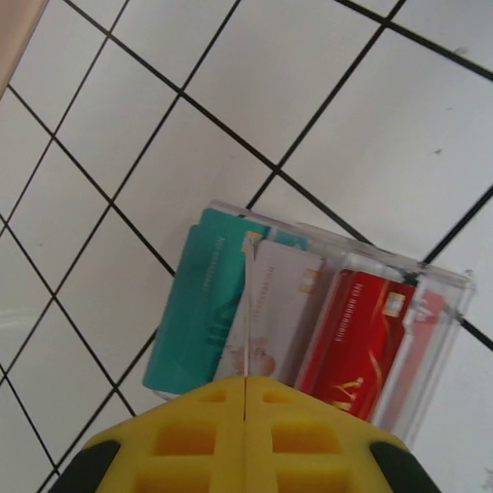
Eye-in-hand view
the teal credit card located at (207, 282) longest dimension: 3.7in.
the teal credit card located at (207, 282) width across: 1.3in.
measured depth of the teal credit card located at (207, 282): 7.6in.
